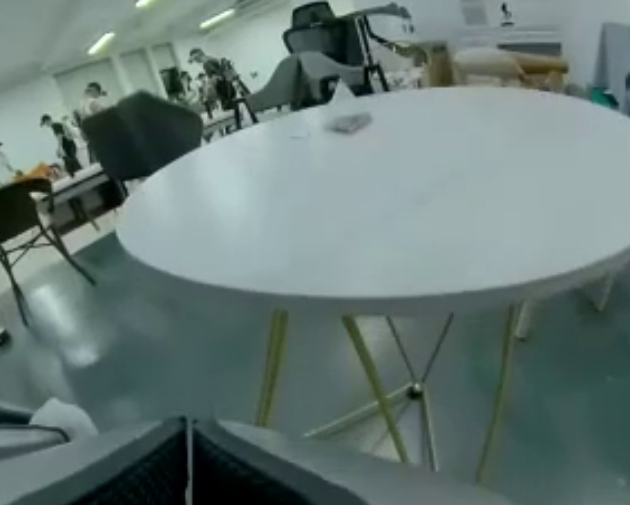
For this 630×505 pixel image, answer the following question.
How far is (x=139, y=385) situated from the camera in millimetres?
950

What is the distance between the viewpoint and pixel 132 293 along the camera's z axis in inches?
56.56

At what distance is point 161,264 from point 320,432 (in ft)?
2.428

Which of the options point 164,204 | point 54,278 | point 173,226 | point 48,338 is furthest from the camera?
point 54,278

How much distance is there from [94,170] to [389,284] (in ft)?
8.318

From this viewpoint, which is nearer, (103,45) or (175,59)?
(103,45)

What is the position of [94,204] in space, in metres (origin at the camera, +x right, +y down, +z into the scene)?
(-1.726, -0.402, 2.286)

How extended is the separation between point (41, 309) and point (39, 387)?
68.1cm

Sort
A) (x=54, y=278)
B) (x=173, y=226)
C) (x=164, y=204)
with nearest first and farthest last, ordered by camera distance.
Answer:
1. (x=173, y=226)
2. (x=164, y=204)
3. (x=54, y=278)

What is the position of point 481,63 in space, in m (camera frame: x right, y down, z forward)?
(0.406, -0.419, 0.744)

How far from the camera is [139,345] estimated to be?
112.2cm

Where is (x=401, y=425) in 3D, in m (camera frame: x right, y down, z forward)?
(0.222, 0.403, 0.792)

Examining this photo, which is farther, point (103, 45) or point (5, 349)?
point (103, 45)

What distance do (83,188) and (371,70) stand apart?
2141mm

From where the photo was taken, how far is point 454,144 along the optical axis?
0.945 ft

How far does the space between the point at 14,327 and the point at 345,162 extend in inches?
75.80

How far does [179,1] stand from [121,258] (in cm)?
491.8

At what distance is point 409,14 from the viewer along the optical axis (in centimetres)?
363.7

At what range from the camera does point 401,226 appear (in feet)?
0.602

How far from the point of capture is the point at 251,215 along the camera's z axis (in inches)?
8.80

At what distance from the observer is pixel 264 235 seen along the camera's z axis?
0.197 meters

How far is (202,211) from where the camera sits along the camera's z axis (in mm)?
245

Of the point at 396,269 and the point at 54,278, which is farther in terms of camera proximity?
the point at 54,278
